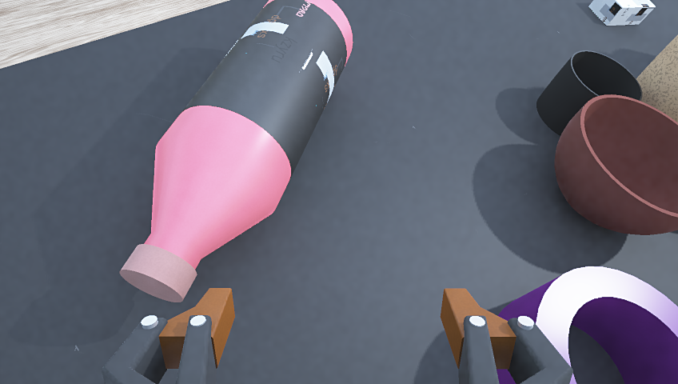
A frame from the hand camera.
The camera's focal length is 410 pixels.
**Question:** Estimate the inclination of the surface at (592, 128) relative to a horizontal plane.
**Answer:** ~69 deg

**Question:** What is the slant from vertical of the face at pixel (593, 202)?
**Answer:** ~14 deg

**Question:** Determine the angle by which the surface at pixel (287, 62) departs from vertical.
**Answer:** ~76 deg

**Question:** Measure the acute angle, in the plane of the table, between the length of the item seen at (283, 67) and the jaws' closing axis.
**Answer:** ~72 deg

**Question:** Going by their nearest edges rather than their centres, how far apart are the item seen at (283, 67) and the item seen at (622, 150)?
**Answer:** ~16.6 centimeters

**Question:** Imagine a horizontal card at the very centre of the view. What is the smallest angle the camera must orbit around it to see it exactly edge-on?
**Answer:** ~55 deg

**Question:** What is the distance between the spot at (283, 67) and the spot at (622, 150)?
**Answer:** ~28.6 centimeters

